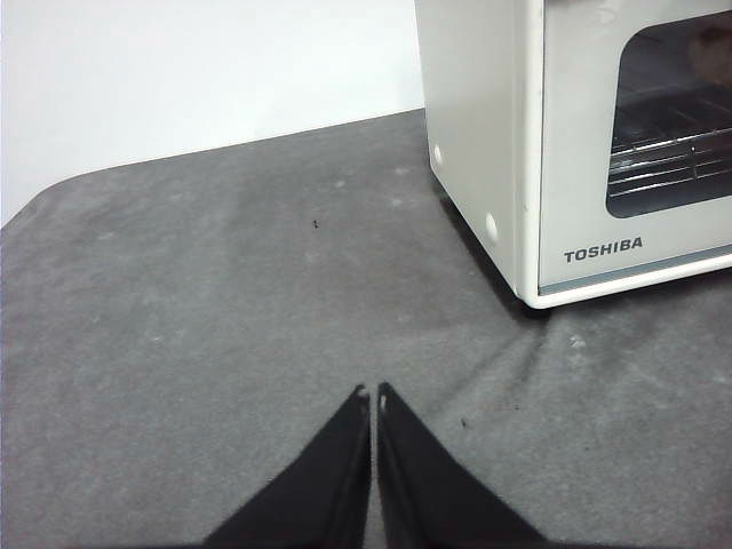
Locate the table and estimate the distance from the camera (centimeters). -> (228, 297), 38.4 centimetres
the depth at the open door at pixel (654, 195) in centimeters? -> no open door in view
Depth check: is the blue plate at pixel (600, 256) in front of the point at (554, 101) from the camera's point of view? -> not in view
